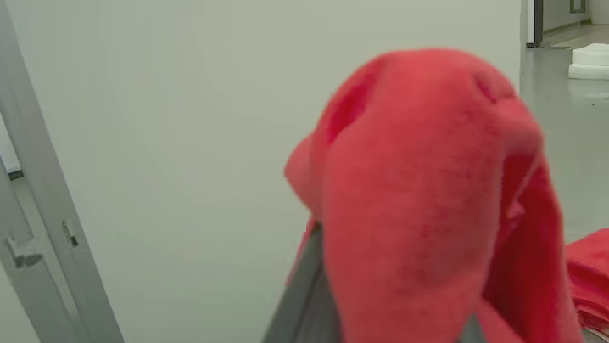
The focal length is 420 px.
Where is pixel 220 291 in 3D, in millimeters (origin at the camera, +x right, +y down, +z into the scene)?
(-122, 178, 651)

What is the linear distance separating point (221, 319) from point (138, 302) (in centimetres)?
13.2

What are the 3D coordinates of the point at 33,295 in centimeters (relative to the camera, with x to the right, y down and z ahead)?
(-30.9, 14.1, 51.9)

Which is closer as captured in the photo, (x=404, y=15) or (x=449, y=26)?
(x=404, y=15)

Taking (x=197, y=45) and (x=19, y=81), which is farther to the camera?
(x=197, y=45)

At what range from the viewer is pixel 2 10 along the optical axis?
1.438 feet

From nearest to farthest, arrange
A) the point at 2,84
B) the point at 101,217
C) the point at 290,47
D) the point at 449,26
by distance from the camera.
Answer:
1. the point at 2,84
2. the point at 101,217
3. the point at 290,47
4. the point at 449,26

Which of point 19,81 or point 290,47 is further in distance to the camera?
point 290,47

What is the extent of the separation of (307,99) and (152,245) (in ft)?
0.983

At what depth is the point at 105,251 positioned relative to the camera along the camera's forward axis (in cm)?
54.9

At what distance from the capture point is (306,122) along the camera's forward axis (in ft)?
2.154

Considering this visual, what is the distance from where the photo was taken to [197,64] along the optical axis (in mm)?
548

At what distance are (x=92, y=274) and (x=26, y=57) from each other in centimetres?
26.4

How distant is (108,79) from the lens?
0.501 meters

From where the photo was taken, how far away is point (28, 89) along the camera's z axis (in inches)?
18.39

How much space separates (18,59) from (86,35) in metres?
0.070

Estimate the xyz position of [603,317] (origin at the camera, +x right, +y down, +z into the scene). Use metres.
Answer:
(0.280, 0.139, 0.360)

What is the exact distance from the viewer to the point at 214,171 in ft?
1.958

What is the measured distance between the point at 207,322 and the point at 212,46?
1.315ft

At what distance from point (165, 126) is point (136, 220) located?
0.407 ft

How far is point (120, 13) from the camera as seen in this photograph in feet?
1.605

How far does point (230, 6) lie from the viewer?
551mm

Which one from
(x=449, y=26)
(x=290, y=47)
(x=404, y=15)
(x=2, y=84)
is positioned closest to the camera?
(x=2, y=84)
